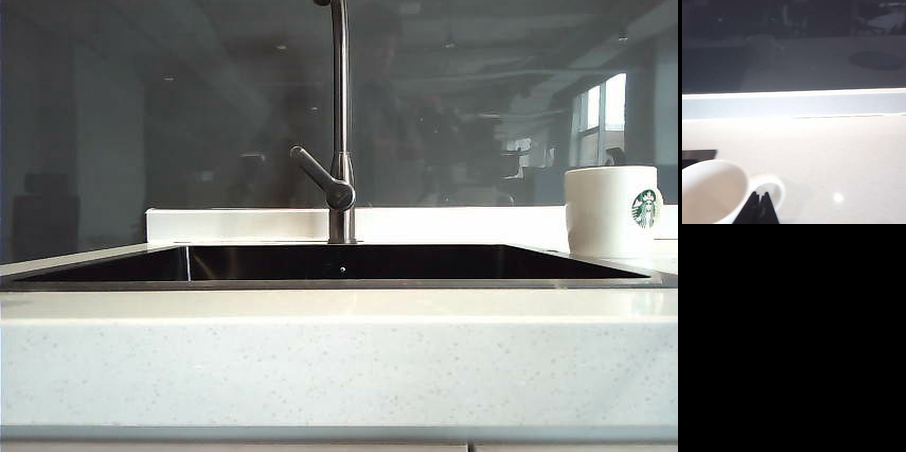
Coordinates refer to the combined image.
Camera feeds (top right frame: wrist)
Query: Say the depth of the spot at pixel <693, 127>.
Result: 49 cm
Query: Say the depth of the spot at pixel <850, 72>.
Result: 50 cm
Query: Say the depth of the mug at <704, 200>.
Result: 26 cm
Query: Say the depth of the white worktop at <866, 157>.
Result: 41 cm
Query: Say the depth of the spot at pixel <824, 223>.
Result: 30 cm
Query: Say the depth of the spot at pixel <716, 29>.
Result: 45 cm
